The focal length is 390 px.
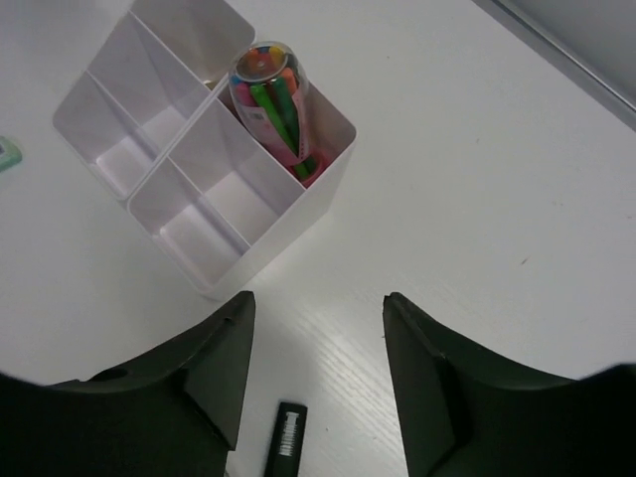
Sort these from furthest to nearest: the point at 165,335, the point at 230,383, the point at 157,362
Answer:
the point at 165,335 > the point at 230,383 > the point at 157,362

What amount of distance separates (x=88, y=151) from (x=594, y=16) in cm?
56.6

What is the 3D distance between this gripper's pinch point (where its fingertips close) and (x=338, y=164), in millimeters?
137

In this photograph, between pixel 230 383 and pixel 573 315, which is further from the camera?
pixel 573 315

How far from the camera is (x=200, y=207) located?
1.191 ft

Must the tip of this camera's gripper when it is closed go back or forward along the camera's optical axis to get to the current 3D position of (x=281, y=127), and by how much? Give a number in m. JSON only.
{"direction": "forward", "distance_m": 0.103}

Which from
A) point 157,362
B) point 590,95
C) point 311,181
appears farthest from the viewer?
point 590,95

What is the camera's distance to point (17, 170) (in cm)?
35.8

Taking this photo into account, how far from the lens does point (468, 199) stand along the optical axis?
0.396m

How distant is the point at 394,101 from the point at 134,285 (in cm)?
31.5

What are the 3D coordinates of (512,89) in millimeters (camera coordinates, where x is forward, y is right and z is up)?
(435, 210, 172)

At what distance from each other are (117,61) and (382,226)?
0.264m

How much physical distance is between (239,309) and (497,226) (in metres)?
0.335

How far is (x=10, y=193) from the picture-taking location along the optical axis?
0.353 m

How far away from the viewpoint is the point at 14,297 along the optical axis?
33.1 cm

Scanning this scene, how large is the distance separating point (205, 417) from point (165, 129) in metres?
0.354

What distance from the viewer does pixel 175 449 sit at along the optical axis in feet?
0.232

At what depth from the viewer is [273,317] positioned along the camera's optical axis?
1.142ft

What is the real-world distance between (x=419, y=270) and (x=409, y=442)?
272mm

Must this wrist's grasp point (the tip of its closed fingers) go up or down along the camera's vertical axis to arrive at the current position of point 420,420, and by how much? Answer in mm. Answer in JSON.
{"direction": "down", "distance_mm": 23}

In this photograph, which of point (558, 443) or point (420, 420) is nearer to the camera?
point (558, 443)

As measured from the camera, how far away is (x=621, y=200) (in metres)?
0.414

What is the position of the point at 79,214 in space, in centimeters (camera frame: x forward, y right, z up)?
(35.4, -22.4, 2.7)

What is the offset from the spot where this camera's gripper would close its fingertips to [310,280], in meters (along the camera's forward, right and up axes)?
(0.211, -0.011, -0.013)

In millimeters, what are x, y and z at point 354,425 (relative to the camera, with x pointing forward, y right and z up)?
(332, 25, -156)

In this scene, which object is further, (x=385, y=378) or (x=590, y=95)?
(x=590, y=95)

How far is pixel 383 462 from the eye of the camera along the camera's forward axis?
327 millimetres
